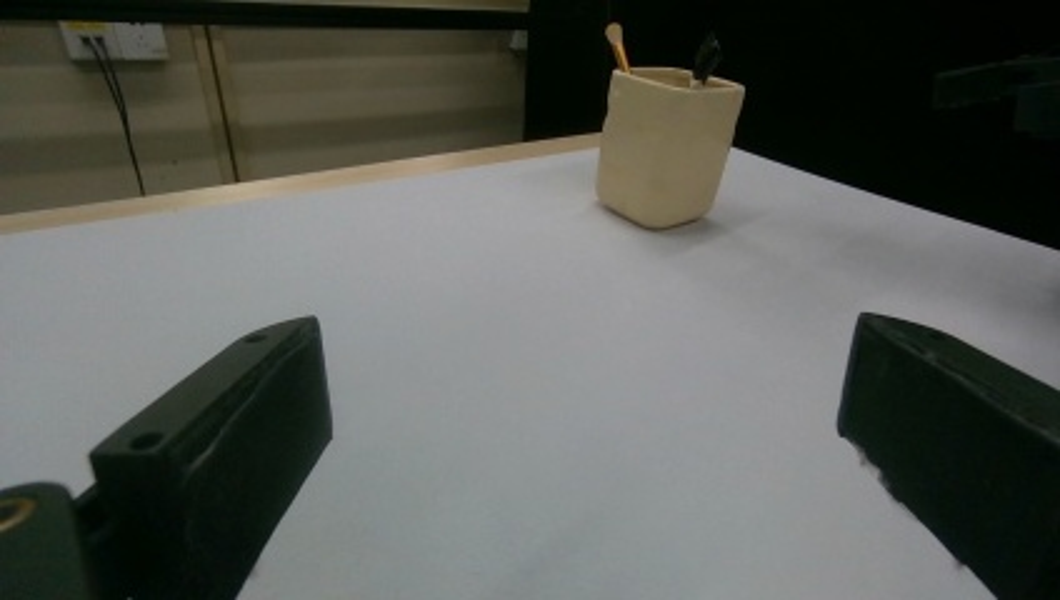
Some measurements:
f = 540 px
40 millimetres wide hole, the cup pass or not
(A) Yes (B) No
B
Depth of the cup from the viewer?
(A) 811 millimetres (B) 385 millimetres (C) 1710 millimetres
B
